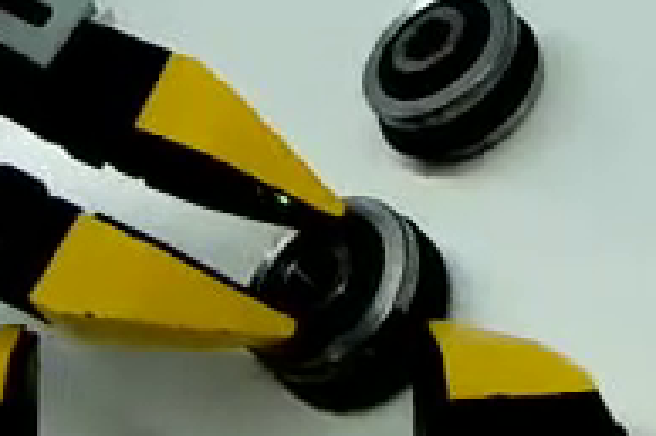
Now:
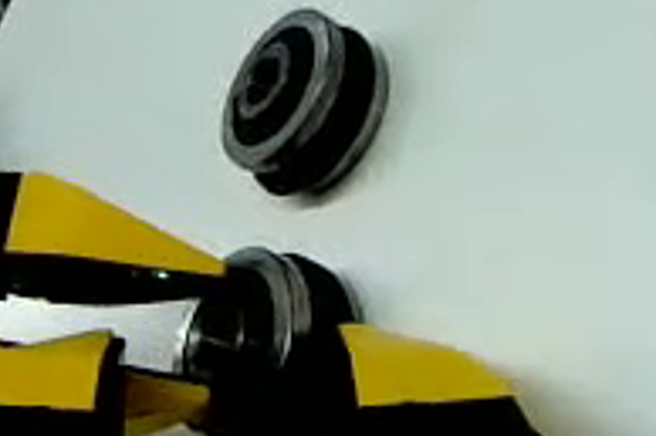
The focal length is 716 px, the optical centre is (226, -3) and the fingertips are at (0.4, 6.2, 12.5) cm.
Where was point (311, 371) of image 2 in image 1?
[395, 342]
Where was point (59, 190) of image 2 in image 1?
[206, 81]
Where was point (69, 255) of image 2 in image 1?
[199, 150]
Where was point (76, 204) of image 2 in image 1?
[219, 100]
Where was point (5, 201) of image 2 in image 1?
[147, 74]
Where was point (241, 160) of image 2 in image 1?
[378, 108]
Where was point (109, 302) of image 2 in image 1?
[211, 205]
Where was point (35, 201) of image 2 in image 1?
[179, 84]
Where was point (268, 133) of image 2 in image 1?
[419, 94]
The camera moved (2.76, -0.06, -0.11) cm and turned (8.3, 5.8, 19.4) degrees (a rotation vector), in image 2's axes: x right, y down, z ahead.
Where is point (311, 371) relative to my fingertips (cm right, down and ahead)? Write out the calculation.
In image 1: (395, 342)
Lens distortion: too large to triangulate
Estimated depth ≈ 11.6 cm
Right of the camera ≈ 1.5 cm
Down from the camera ≈ 6.7 cm
From the fingertips = (right, down, depth) - fingertips = (1.5, 6.7, 11.6) - (0.4, 6.2, 12.5) = (1.1, 0.5, -0.9) cm
Is that point where the fingertips would close? yes
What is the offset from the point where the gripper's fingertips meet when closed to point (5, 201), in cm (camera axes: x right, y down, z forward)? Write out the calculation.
In image 1: (147, 74)
Lens distortion: too large to triangulate
Estimated depth ≈ 14.3 cm
Right of the camera ≈ -4.7 cm
Down from the camera ≈ 4.3 cm
From the fingertips = (right, down, depth) - fingertips = (-4.7, 4.3, 14.3) - (0.4, 6.2, 12.5) = (-5.1, -1.9, 1.8) cm
Is that point where the fingertips would close? no
